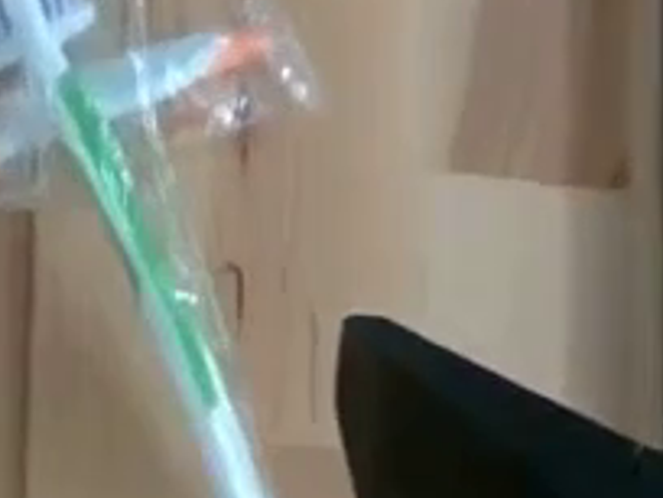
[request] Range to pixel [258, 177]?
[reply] 20.5 centimeters
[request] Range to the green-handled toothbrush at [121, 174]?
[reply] 17.5 centimeters
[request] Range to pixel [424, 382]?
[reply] 9.4 centimeters
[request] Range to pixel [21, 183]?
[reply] 18.7 centimeters
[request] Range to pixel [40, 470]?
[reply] 18.4 centimeters
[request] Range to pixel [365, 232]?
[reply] 21.2 centimeters
